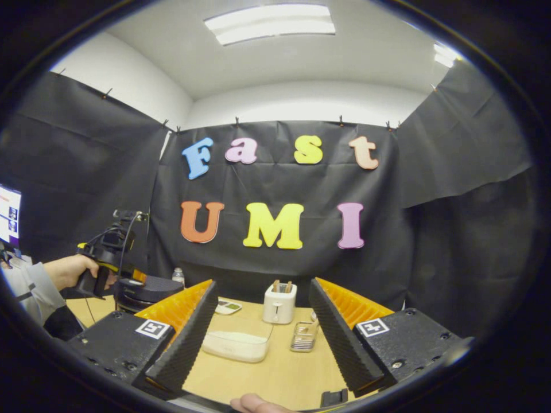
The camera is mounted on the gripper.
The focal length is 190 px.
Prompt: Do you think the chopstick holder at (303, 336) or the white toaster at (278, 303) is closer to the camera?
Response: The chopstick holder

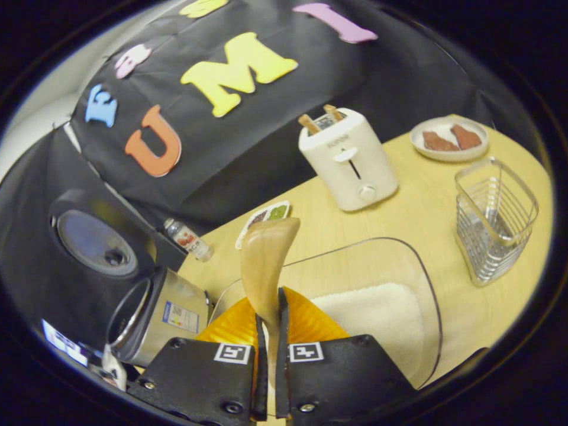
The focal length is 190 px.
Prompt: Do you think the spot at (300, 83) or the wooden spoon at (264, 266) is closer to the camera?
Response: The wooden spoon at (264, 266)

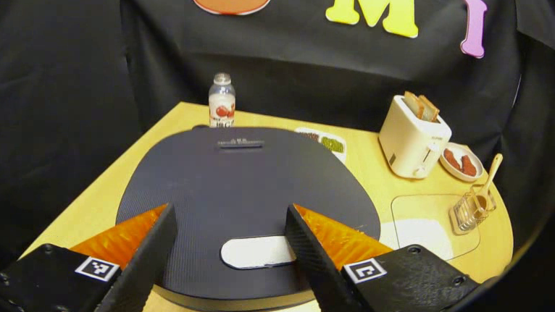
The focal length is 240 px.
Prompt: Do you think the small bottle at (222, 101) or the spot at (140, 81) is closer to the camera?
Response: The small bottle at (222, 101)

